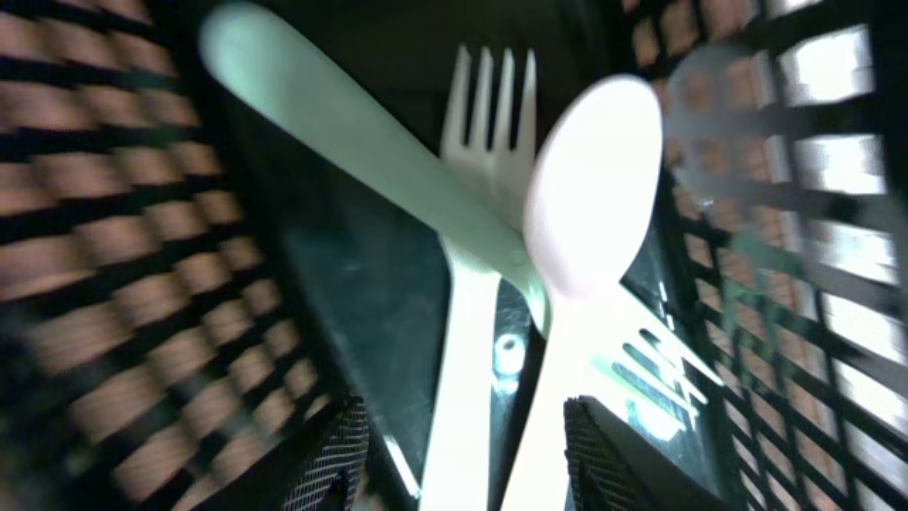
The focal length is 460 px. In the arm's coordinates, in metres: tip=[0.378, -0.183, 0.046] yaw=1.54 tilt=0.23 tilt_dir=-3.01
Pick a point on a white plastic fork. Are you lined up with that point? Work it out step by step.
White plastic fork: at (493, 171)
Where the gripper would land: (459, 340)
Error right in the image ≈ 0.009 m
Error up in the image ≈ 0.048 m
Image right, in the arm's axes = (cos(yaw), sin(yaw)) = (cos(1.54), sin(1.54)) = (0.031, 1.000)
Image up, in the arm's axes = (-sin(yaw), cos(yaw)) = (-1.000, 0.031)
Move = error right × image right + error up × image up = 0.009 × (0.031, 1.000) + 0.048 × (-1.000, 0.031) = (-0.048, 0.010) m
Target = tip + move = (0.378, -0.183) + (-0.048, 0.010) = (0.330, -0.173) m
Distance to move = √((-0.048)² + 0.010²) = 0.049 m
Lined up (within 0.02 m)? 0.049 ≥ 0.02, so no
